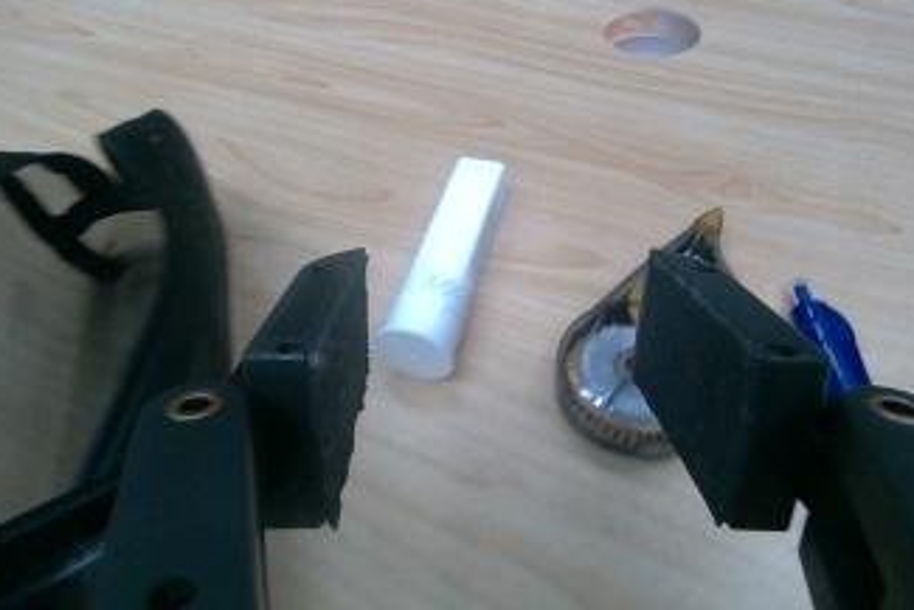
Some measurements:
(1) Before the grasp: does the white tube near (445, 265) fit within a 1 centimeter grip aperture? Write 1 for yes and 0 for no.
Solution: 0
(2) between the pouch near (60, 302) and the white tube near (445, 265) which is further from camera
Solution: pouch
